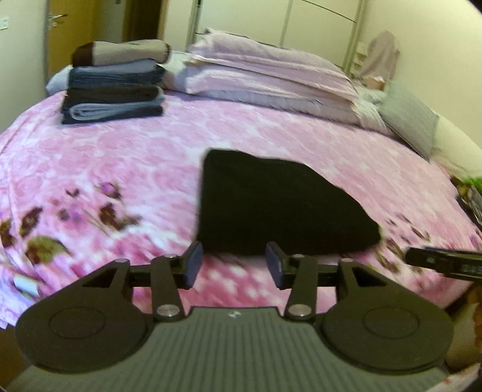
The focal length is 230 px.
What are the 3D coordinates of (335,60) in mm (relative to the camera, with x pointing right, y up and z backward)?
(1144, 1477, -2055)

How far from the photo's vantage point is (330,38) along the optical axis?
1.90 meters

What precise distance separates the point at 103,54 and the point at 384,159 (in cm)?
102.4

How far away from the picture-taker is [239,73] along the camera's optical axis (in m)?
0.78

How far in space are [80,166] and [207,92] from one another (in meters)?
0.59

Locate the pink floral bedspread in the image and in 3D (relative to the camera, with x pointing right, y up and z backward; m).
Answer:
[120,168], at (-0.216, 0.038, -0.378)

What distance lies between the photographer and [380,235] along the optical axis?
0.34m

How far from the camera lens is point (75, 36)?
1.25 m

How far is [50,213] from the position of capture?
0.25 meters

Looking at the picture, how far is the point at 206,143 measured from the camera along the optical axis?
1.756ft

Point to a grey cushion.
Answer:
(409, 121)

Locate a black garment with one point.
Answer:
(271, 205)

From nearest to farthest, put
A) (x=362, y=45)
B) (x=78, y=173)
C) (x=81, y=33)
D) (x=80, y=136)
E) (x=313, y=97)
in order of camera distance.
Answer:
(x=78, y=173) < (x=80, y=136) < (x=313, y=97) < (x=81, y=33) < (x=362, y=45)

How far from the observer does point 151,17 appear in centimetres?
226.4

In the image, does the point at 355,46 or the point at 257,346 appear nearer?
the point at 257,346

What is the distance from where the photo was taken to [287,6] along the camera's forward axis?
5.503ft

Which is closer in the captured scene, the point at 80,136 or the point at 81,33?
the point at 80,136

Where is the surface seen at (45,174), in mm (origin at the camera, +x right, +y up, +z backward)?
(-366, 29, -313)

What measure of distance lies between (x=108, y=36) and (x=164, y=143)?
9.532 ft

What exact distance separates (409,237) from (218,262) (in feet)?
1.41
